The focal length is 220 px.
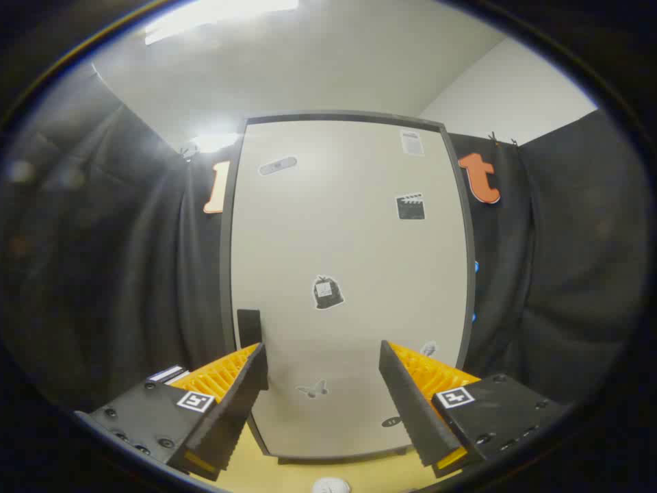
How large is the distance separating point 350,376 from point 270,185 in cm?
33.5

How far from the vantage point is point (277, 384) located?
0.263 meters

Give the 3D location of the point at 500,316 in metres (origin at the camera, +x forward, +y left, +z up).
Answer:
(0.748, -0.785, -0.354)

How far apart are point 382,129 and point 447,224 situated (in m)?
0.208

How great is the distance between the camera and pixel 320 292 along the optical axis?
0.284 metres

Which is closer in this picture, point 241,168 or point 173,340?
point 241,168

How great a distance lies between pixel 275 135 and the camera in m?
0.319

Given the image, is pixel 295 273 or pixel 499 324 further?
pixel 499 324

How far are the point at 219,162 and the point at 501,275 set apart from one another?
58.05 inches

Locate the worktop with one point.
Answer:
(293, 472)

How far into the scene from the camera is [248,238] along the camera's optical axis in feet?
0.959

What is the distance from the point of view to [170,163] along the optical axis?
2.943 feet

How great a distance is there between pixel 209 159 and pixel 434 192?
1.130 meters

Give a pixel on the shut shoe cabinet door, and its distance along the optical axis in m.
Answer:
(348, 274), 0.288 m

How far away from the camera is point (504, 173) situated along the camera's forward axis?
2.561 ft

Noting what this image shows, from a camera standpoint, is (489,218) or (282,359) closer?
(282,359)

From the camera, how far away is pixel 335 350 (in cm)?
27.3

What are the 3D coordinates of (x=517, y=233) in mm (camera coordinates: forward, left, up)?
(726, -834, 80)

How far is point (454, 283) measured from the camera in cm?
28.9
